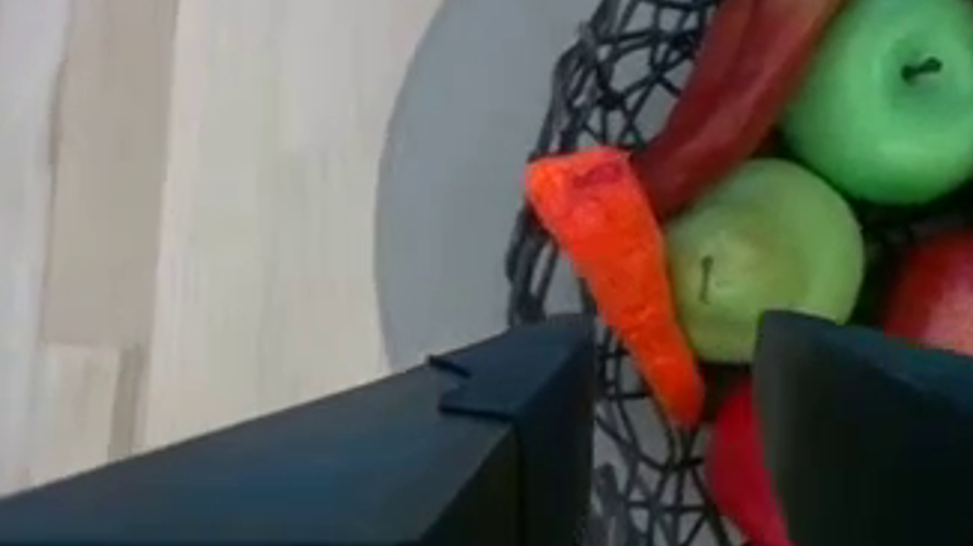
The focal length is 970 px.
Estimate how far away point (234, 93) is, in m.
0.400
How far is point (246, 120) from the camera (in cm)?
39.8
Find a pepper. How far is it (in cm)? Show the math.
Location: (783, 4)
Endpoints: (709, 27), (797, 83)
Size in pixels = sqrt((797 - 709)^2 + (83 - 27)^2) = 104 px
True size: about 3.3 cm
Depth = focal length * true size / size in pixels = 970 * 3.3 / 104 = 30.8 cm
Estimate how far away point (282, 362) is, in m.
0.385
